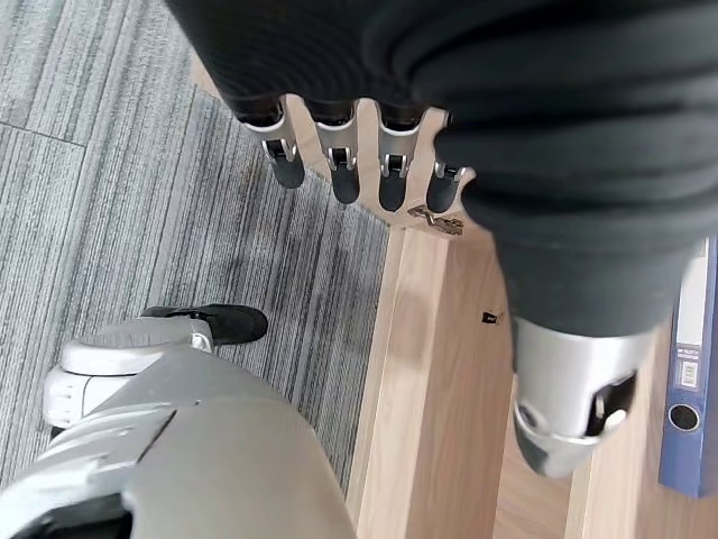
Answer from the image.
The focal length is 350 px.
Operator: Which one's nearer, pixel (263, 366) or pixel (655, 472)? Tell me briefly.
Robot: Between pixel (655, 472) and pixel (263, 366), the nearer to the camera turns out to be pixel (655, 472).
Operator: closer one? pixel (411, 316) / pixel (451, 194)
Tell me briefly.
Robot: Looking at pixel (411, 316) and pixel (451, 194), what sits nearer the lens is pixel (451, 194).
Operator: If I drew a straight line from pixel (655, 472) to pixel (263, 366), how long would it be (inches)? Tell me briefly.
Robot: The Euclidean distance from pixel (655, 472) to pixel (263, 366) measures 21.7 inches.
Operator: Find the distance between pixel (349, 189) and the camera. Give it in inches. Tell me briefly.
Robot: The depth of pixel (349, 189) is 7.1 inches.
